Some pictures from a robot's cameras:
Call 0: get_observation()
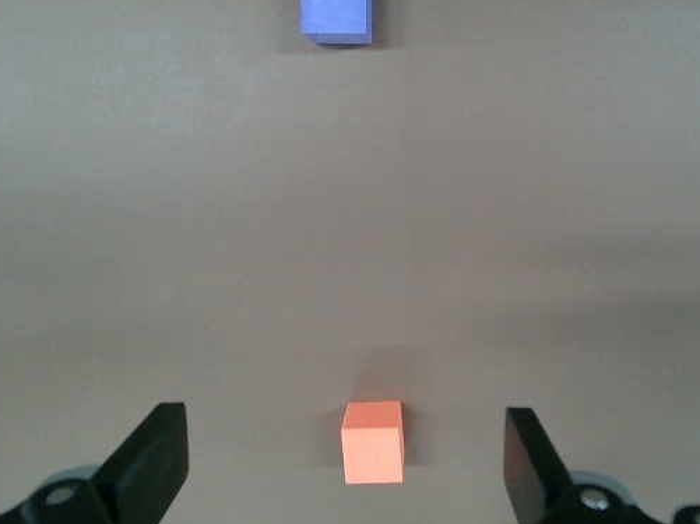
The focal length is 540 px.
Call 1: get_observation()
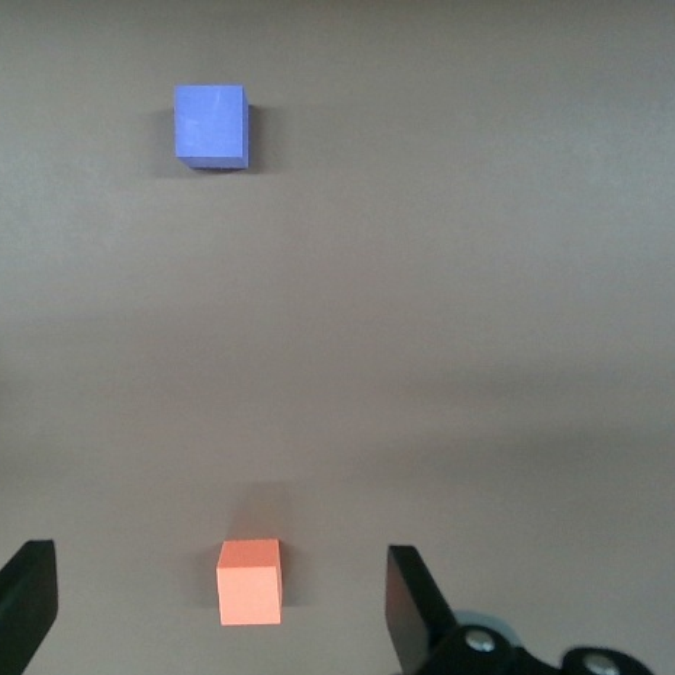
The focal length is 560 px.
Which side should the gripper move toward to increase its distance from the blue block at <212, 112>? right
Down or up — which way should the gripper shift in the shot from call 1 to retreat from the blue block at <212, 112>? down
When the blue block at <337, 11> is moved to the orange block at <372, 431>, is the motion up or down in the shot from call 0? down
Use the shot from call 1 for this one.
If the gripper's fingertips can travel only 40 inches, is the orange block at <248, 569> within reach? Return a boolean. true
